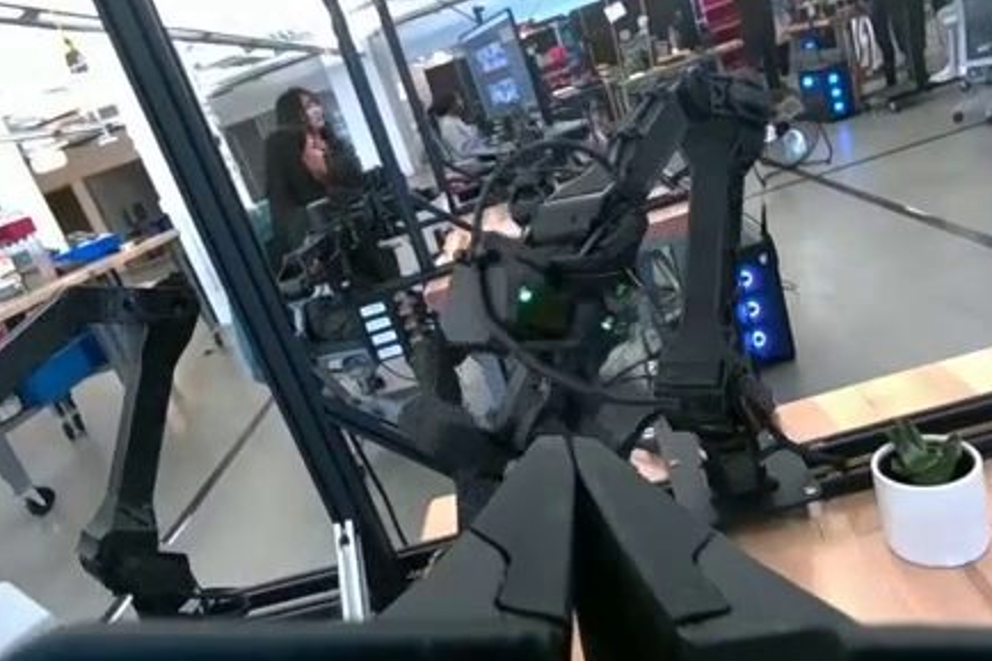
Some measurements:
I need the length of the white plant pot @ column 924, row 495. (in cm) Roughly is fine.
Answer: approximately 10 cm
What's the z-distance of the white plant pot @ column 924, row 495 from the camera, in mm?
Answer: approximately 537 mm
